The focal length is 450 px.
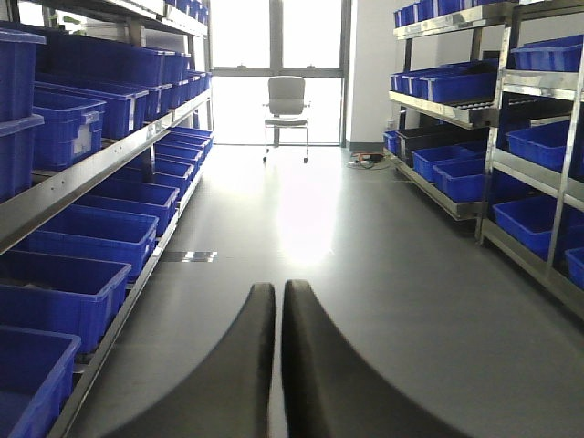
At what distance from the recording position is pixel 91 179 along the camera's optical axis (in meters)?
1.258

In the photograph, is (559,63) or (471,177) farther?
(471,177)

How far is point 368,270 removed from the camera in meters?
2.323

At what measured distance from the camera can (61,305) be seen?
3.950 ft

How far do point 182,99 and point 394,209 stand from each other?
164.9 cm

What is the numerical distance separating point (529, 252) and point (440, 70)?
190.3 cm

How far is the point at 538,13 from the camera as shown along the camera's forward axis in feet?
7.395

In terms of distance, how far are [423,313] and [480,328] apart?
223mm

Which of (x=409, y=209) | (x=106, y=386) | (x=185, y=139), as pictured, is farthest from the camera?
(x=185, y=139)

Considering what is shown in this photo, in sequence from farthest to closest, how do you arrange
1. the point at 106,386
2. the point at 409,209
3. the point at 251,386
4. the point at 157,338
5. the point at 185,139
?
the point at 185,139, the point at 409,209, the point at 157,338, the point at 106,386, the point at 251,386

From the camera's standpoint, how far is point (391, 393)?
0.231ft

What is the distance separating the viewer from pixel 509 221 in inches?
89.39

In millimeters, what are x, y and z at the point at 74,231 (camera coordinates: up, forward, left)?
(-139, 1957, 896)

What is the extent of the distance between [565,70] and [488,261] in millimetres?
1016

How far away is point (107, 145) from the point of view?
1404 mm

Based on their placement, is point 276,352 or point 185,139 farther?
point 185,139

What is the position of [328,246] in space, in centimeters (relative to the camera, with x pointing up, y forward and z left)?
(-27.7, 261.7, -27.4)

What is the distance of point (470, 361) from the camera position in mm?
1621

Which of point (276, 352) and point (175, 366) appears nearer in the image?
point (276, 352)

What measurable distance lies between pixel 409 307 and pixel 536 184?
0.802 metres

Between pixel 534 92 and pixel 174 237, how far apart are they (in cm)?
205.2

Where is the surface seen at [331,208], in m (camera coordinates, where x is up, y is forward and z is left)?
(-0.068, 3.295, -0.365)

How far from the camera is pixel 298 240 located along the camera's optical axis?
2.711m
